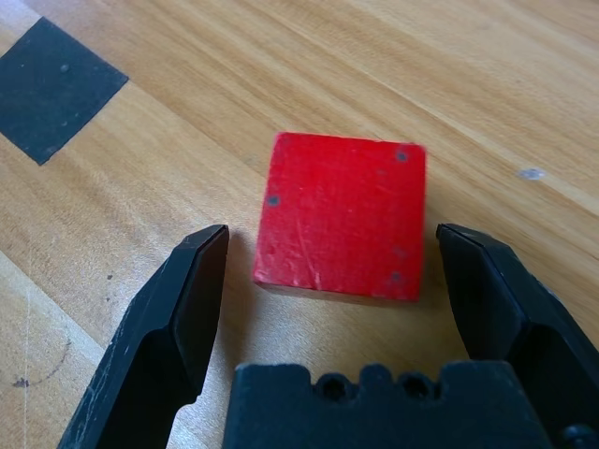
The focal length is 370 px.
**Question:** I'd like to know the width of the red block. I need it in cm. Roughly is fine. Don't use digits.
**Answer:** five centimetres

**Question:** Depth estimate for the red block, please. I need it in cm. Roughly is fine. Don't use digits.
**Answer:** ten centimetres

